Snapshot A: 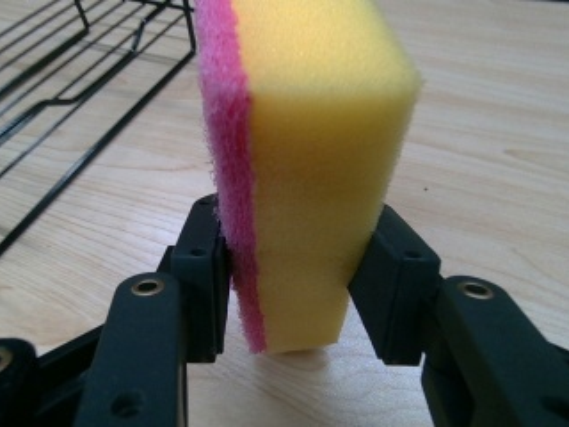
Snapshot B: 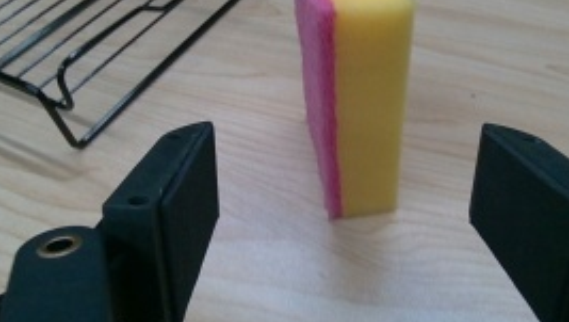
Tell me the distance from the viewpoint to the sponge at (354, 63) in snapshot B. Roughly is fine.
About 14 centimetres
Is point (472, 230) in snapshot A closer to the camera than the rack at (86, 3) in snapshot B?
Yes
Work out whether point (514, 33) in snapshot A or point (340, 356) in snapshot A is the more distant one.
Point (514, 33) in snapshot A
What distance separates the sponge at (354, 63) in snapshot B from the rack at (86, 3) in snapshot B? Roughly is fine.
About 29 centimetres
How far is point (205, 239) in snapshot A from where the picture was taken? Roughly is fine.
About 8 centimetres
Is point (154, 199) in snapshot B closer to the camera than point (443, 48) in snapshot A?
Yes
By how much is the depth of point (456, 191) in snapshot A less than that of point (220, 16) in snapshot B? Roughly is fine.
12 centimetres
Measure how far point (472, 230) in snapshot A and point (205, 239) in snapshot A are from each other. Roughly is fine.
About 15 centimetres
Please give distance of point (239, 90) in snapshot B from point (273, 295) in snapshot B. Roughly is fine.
About 13 centimetres
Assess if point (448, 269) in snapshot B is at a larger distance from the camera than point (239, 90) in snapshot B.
No
